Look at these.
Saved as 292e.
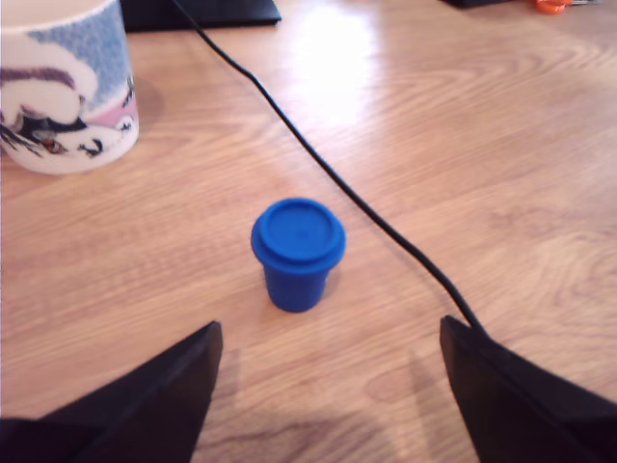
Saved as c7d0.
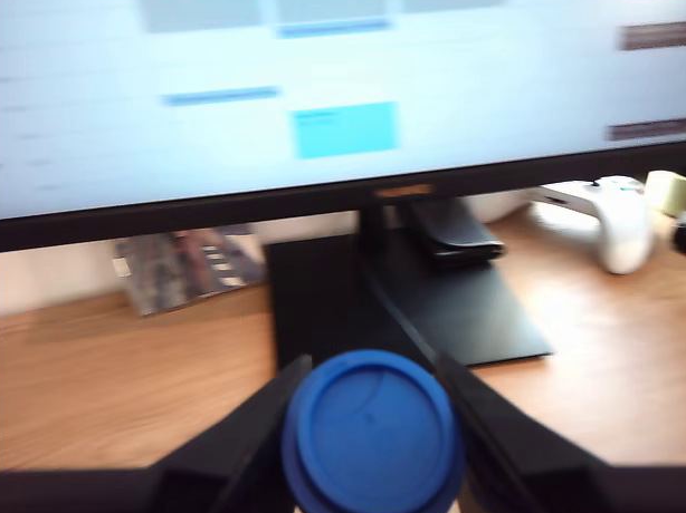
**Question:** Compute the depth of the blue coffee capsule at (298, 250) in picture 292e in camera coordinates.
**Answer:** 156 mm

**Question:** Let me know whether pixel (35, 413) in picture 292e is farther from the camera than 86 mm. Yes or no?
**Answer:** yes

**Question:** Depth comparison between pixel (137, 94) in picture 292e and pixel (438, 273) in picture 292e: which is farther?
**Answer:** pixel (137, 94) in picture 292e

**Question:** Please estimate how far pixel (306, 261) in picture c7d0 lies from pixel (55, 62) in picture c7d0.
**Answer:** 247 mm

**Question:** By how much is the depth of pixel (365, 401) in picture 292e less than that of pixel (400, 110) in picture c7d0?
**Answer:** 93 mm

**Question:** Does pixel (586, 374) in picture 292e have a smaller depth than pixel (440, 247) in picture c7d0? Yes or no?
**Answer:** yes

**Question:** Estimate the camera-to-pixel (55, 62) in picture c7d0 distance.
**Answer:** 223 mm

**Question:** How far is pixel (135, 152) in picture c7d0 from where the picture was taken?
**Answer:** 245 mm

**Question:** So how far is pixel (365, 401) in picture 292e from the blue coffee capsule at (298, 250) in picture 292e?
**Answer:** 63 mm

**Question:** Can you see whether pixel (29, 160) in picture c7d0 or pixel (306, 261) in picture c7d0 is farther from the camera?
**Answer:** pixel (306, 261) in picture c7d0

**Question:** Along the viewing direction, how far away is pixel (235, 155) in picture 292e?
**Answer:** 257 mm

